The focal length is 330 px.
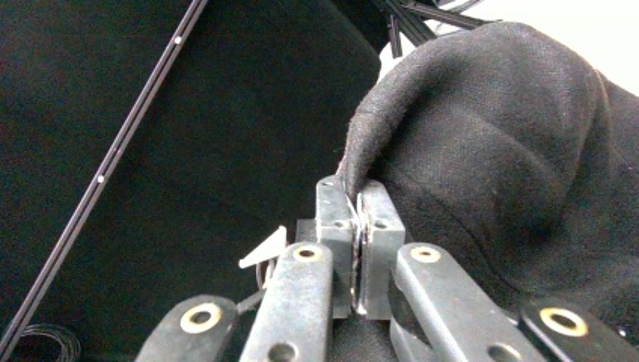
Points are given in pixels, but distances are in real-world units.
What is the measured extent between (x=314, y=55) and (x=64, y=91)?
910 mm

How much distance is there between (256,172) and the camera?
4.543ft

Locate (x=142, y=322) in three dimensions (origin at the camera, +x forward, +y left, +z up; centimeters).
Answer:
(128.2, 69.4, -55.3)

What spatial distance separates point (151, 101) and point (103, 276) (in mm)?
656

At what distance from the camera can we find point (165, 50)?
1.11 m

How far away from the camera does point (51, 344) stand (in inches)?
45.58

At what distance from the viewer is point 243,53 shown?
1260 mm

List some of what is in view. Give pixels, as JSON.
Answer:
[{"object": "black cloth", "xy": [498, 151]}]

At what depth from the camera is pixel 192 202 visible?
1278mm

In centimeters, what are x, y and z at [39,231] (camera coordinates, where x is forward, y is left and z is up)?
(103.9, 89.1, -15.9)

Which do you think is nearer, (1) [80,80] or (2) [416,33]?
(1) [80,80]

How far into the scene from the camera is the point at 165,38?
110.4cm

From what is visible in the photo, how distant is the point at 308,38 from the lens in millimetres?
1381

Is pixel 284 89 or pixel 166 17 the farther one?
pixel 284 89

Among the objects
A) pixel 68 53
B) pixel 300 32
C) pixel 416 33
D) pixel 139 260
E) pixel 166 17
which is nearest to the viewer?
pixel 68 53

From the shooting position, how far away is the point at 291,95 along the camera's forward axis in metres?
1.40

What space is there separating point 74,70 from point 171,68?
28.0cm

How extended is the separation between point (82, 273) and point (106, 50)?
765 mm
